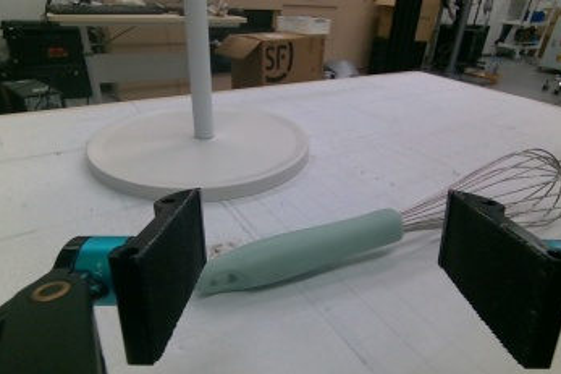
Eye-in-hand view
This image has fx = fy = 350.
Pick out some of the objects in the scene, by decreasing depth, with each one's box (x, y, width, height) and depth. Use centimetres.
- cardboard box: [217, 32, 108, 57]; 186.4 cm
- white round stand: [87, 107, 222, 94]; 31.6 cm

